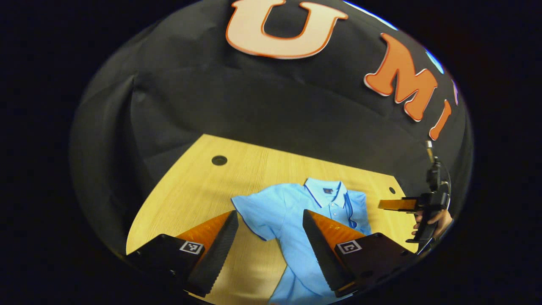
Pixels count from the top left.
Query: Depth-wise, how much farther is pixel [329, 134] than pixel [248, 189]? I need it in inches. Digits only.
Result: 2.8
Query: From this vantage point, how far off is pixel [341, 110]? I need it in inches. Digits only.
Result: 14.5
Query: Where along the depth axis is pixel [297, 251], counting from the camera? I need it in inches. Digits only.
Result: 9.3
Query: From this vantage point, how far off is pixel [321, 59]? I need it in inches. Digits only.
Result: 9.9
